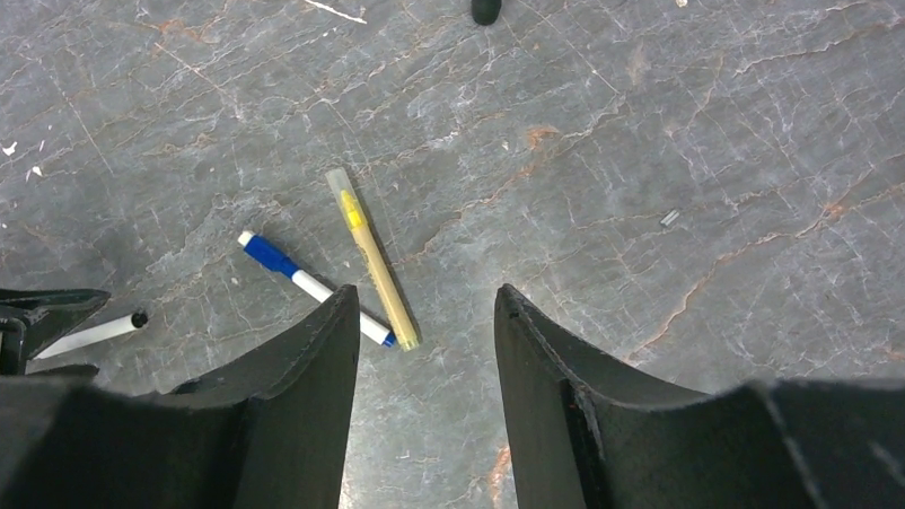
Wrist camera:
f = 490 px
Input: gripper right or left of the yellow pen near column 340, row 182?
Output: right
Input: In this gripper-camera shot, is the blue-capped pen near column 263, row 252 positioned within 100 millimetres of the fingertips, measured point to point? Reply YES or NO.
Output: NO
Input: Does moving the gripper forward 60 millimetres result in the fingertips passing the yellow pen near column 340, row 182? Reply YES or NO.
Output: NO
